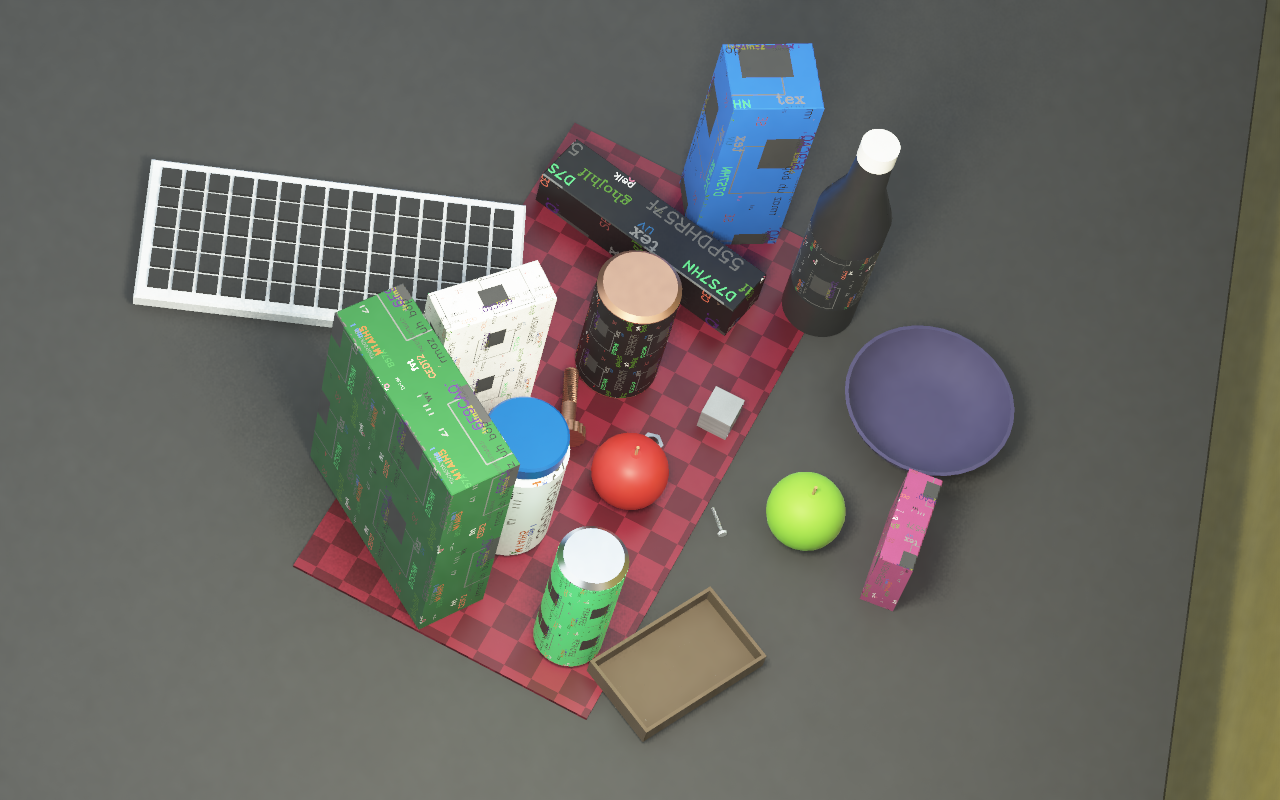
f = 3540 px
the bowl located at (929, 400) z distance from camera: 2.83 m
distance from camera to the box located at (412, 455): 2.51 m
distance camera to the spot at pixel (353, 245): 2.80 m
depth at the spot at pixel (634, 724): 2.64 m
